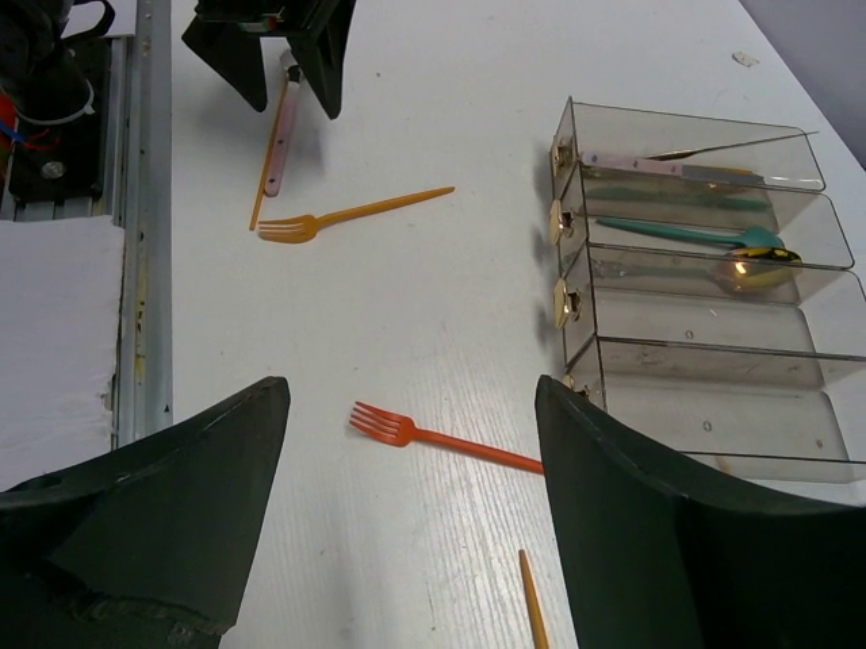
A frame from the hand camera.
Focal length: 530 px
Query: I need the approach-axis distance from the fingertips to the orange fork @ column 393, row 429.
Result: ~10.6 cm
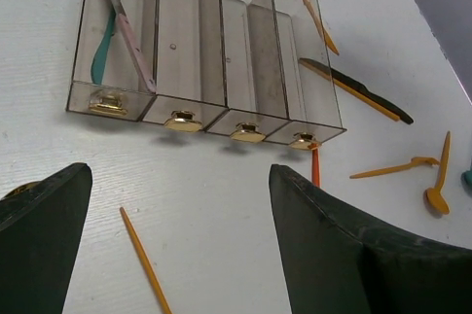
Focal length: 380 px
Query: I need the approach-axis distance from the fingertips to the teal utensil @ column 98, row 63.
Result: ~24.9 cm
